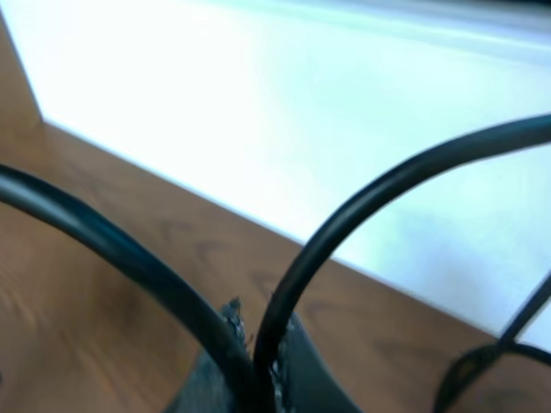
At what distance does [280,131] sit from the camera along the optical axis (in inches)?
20.72

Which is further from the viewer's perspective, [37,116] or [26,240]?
[37,116]

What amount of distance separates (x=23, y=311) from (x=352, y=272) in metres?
0.50

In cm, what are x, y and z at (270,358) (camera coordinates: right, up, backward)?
(-0.1, -3.0, -7.5)

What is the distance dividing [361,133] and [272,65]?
0.465ft

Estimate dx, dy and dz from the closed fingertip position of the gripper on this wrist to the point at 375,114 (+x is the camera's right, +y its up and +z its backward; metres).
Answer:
(0.124, 0.142, -0.348)

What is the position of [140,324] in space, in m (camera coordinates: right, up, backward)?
(-0.189, -0.165, -0.507)

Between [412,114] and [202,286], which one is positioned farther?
[202,286]

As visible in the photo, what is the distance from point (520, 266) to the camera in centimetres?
45.1

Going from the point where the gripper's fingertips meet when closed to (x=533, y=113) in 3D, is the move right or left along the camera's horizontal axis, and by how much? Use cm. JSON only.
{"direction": "right", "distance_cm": 24.7}

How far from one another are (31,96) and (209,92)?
0.57m

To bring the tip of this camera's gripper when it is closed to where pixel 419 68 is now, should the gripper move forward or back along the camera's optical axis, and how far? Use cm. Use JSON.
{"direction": "forward", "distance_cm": 29.8}

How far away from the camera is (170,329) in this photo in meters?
0.51

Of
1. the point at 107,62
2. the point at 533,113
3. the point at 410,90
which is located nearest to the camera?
the point at 533,113

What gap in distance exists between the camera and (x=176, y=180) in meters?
0.73

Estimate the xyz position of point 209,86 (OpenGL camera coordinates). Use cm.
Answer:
(-10.0, 18.0, -55.0)

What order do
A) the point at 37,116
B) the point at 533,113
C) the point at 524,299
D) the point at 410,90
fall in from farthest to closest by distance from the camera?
the point at 37,116 > the point at 524,299 > the point at 410,90 > the point at 533,113

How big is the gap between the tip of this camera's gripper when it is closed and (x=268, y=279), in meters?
0.49

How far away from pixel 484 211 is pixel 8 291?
0.65 meters

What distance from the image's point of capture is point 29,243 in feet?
1.94

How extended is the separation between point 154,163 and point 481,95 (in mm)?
572

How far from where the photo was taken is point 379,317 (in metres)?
0.55

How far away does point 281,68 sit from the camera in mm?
473

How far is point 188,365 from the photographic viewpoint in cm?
47.2

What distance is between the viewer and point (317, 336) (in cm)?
51.8

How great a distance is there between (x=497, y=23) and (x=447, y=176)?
15.7cm
